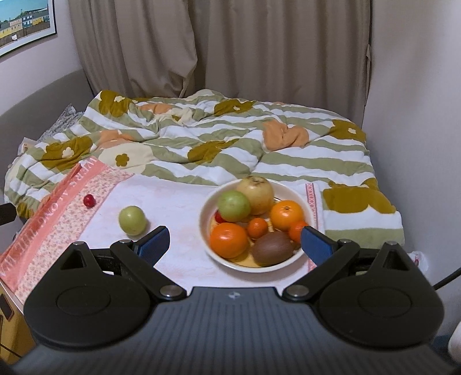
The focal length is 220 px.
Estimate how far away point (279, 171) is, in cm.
80.0
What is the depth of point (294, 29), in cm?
103.9
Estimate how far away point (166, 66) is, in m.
1.25
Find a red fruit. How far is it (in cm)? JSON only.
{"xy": [88, 201], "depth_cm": 42.0}
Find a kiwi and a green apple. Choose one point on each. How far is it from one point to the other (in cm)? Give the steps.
Kiwi: at (274, 247), depth ≈ 30.1 cm
Green apple: at (132, 218), depth ≈ 35.0 cm
Difference across the image ≈ 24.3 cm
Depth difference = 35.0 − 30.1 = 4.9 cm
Distance = √(difference across the image² + depth difference²) = √(24.3² + 4.9²) = 24.8 cm
